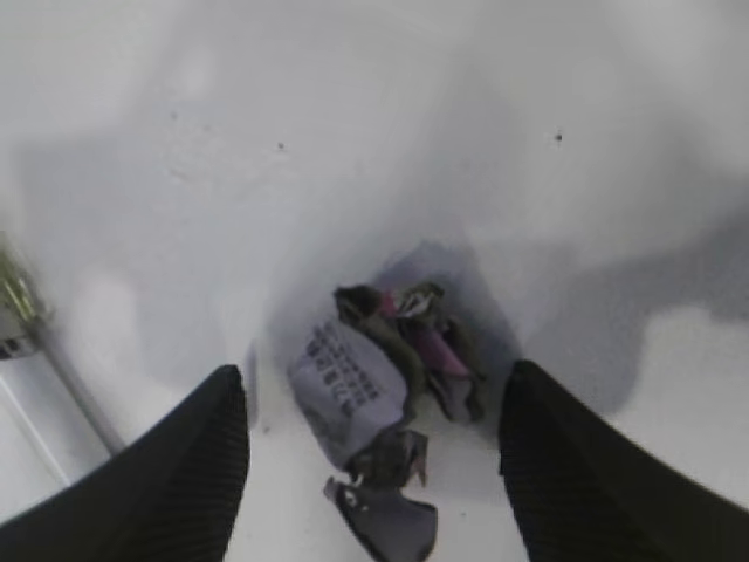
Query: How far is the crumpled paper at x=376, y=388 from the end of the gripper fingers?
Result: ~2.3 centimeters
